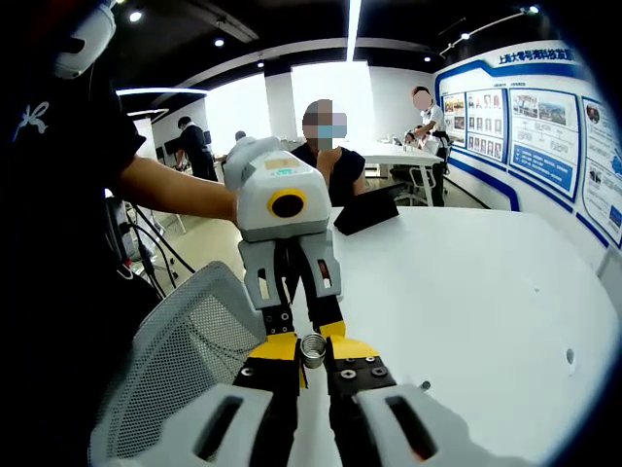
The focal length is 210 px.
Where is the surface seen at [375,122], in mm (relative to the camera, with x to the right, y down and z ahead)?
(1273, -2475, 3639)

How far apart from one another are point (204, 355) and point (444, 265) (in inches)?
19.64

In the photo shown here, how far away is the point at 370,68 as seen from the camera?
9.925ft

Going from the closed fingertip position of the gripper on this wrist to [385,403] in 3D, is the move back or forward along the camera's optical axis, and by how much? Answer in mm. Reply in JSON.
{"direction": "back", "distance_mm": 80}

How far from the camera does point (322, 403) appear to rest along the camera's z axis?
205 millimetres

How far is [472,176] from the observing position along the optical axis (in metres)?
2.543

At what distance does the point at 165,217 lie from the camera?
3154mm

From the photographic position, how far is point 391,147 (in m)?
2.475

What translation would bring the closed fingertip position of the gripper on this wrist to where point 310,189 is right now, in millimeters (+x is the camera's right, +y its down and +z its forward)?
(-7, -97, 12)

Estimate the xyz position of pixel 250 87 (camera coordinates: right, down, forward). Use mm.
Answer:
(-1448, -3450, 3492)

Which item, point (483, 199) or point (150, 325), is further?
point (483, 199)

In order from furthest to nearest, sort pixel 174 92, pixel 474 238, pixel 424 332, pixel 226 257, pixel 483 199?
pixel 174 92 > pixel 483 199 > pixel 226 257 > pixel 474 238 > pixel 424 332

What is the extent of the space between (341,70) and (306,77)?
75.4 centimetres

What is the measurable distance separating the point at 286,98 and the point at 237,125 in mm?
1282

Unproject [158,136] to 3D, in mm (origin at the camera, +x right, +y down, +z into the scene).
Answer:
(-4473, -2983, 4041)

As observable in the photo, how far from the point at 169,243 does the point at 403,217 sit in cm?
285.3

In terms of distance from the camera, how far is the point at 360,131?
3.814m

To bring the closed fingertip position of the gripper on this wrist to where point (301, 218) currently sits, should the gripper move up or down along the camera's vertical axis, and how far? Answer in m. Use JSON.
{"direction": "up", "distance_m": 0.079}

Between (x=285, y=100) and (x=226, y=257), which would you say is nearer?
(x=226, y=257)

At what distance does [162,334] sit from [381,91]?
472.1cm

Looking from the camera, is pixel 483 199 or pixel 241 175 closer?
pixel 241 175

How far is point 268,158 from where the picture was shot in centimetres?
14.5

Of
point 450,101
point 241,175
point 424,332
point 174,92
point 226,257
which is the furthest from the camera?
point 174,92

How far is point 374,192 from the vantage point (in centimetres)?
53.0

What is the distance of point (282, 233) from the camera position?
169 mm

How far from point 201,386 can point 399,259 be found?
46.0cm

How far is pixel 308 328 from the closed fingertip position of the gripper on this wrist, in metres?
0.212
